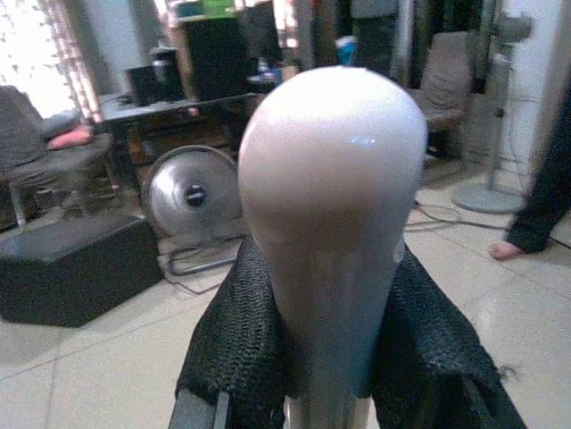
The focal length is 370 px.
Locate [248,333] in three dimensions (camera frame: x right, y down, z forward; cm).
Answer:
(-0.7, 1.9, 5.9)

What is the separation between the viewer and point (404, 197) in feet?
0.20

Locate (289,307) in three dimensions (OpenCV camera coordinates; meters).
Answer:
(0.000, 0.014, 0.057)

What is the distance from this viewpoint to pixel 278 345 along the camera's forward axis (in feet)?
0.20

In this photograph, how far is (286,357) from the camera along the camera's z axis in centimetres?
6.5

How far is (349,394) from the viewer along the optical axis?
0.235 ft

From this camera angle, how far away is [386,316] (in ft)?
0.22

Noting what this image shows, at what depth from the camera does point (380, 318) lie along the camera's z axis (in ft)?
0.20

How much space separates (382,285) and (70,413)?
3.851 feet

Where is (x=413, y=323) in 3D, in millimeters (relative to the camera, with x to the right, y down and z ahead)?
(21, 18, 61)

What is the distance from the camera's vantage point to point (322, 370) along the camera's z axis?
6.5 centimetres

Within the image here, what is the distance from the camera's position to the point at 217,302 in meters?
0.07

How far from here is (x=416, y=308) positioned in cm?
6.2
